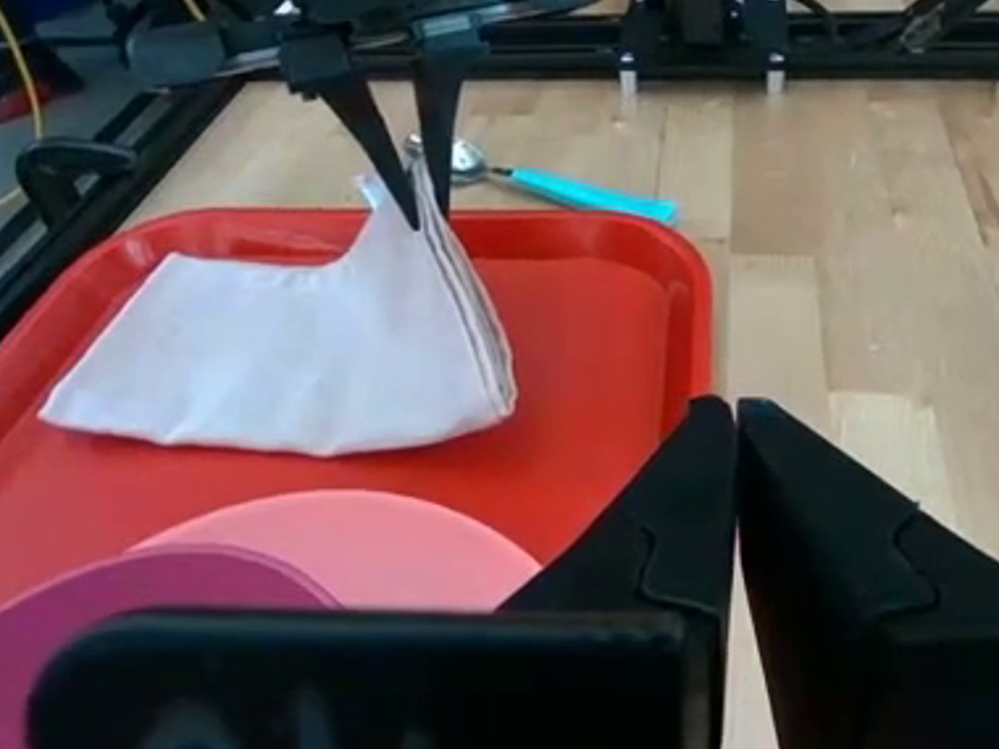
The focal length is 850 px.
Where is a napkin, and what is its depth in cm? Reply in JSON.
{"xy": [277, 361], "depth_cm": 42.5}
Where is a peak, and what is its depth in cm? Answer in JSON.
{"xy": [421, 229], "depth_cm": 38.6}
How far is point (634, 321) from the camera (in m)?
0.440
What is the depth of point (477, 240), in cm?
48.4
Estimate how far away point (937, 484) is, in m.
0.358
